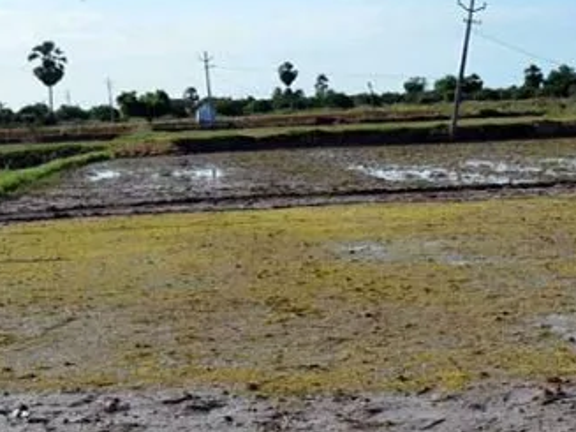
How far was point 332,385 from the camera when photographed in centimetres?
642

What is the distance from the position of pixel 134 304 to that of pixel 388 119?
3730cm

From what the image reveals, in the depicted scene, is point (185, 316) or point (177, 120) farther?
point (177, 120)

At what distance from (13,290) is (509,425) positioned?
6.40 m

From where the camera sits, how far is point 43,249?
1394 centimetres

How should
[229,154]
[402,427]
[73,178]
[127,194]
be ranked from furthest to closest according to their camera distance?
1. [229,154]
2. [73,178]
3. [127,194]
4. [402,427]

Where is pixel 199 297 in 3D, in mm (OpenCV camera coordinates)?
(-740, 681, 9731)

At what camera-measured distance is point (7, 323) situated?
902 centimetres

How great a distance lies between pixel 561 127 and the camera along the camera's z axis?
3517 cm

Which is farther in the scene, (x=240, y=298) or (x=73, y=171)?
(x=73, y=171)

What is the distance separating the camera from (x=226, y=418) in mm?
5896

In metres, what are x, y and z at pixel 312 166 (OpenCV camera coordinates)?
(0.58, -1.15, 26.78)

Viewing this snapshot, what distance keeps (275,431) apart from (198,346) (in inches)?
85.1

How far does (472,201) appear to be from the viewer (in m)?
17.7

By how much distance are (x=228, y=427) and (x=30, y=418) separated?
3.67 ft

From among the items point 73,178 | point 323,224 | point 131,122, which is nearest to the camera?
point 323,224

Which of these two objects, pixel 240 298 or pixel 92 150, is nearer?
pixel 240 298

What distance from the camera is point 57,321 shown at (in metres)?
8.98

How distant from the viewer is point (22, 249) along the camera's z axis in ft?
46.3

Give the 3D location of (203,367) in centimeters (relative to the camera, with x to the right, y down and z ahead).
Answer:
(-51, 92, 706)

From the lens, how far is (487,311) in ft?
27.5

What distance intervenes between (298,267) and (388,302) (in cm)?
240

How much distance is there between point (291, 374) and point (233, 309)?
2.36 metres
